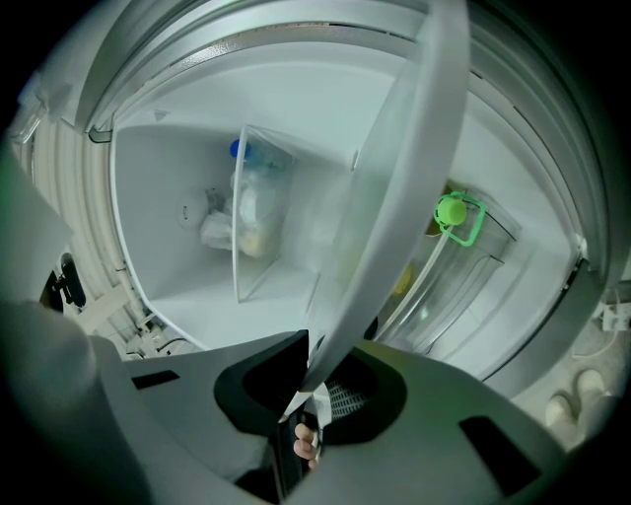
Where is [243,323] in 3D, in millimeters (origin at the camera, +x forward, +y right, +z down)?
(330, -181, 170)

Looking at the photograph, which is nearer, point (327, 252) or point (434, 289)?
point (434, 289)

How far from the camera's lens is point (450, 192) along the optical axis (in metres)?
0.146

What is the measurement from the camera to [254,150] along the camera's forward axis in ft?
0.864

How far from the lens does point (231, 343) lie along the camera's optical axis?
27.7 centimetres

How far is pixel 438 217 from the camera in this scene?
15.6cm

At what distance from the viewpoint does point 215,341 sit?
267 mm

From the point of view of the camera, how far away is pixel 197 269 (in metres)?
0.419

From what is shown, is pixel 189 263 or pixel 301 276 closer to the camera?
pixel 189 263

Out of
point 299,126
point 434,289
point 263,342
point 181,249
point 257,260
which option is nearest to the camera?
point 263,342

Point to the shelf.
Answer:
(415, 178)

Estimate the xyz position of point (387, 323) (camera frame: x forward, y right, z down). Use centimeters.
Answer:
(31.3, 16.7, 16.0)

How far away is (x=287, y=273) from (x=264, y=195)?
0.294m

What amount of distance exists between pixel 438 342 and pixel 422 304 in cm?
14.2

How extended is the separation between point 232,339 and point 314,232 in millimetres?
415

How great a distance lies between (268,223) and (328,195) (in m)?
0.216

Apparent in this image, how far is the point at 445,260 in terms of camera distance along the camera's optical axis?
0.231 metres

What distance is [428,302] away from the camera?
0.267m
